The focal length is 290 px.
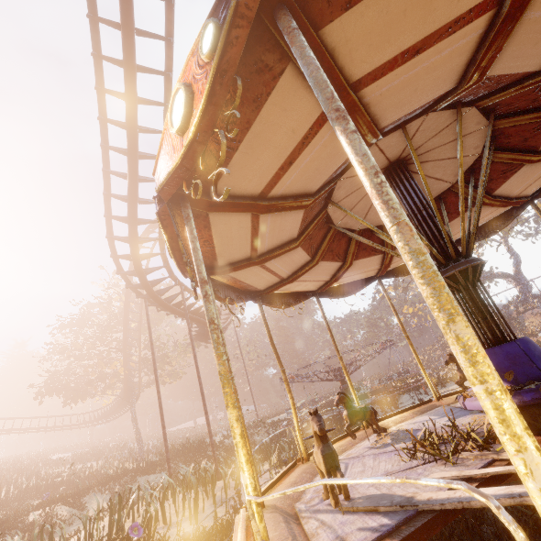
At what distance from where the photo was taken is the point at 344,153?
3382mm

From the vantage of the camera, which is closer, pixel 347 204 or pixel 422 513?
pixel 422 513

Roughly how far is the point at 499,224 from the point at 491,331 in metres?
4.46

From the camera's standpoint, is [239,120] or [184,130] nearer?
[184,130]

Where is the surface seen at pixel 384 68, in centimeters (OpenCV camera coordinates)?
(98, -172, 252)

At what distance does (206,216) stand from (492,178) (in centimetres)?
523

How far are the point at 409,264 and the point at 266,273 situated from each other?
448cm

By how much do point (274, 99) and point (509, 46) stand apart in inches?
89.7

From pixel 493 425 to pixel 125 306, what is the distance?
30.4 m

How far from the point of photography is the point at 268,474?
39.7 feet

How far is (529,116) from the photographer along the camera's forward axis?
4044 millimetres

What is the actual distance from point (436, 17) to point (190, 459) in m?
25.5

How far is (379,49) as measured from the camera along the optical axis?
7.81 ft

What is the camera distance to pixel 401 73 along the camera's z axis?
261 cm

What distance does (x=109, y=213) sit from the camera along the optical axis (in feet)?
41.2

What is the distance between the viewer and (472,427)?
158 inches

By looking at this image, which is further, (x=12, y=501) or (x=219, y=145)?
(x=12, y=501)

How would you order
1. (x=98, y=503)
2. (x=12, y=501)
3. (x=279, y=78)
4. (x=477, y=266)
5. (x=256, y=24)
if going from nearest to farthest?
(x=256, y=24) < (x=279, y=78) < (x=477, y=266) < (x=98, y=503) < (x=12, y=501)

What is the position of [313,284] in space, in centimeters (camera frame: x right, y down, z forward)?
(104, 35, 708)

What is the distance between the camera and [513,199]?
19.3ft

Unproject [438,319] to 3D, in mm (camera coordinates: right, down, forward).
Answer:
(661, 193, 1129)

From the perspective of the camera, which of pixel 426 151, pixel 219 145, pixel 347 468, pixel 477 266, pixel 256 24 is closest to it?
pixel 256 24

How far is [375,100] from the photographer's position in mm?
2802
